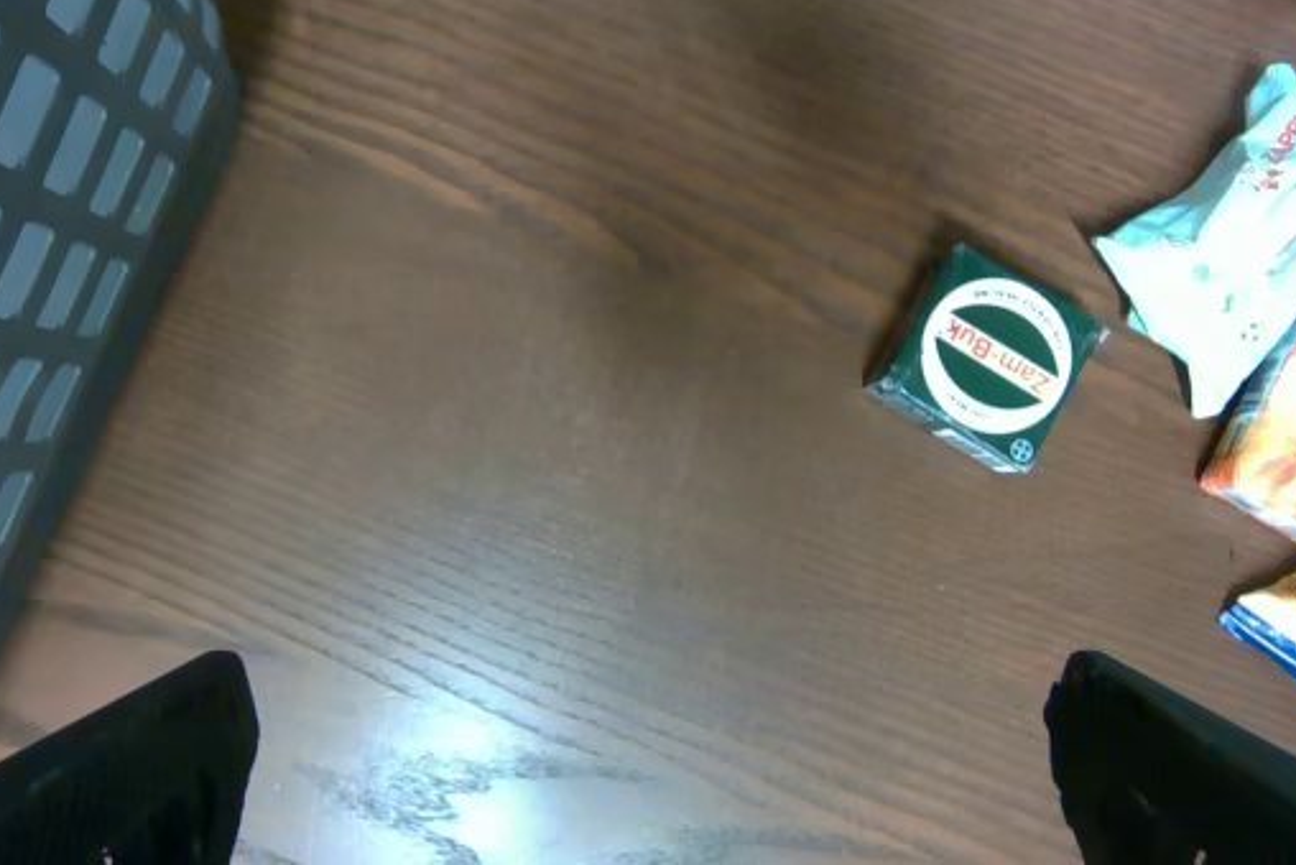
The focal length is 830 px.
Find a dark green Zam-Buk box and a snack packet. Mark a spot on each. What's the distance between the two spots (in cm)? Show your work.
Dark green Zam-Buk box: at (998, 343), depth: about 29.8 cm
Snack packet: at (1225, 261), depth: about 29.5 cm
Offset in the image plane: about 8.6 cm
Depth offset = 29.8 - 29.5 = 0.3 cm
Straight-line distance = sqrt(offset in the image plane^2 + depth offset^2) = sqrt(8.6^2 + 0.3^2) = 8.6 cm
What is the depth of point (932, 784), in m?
0.311
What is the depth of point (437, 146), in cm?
32.2
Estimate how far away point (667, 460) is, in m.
0.316
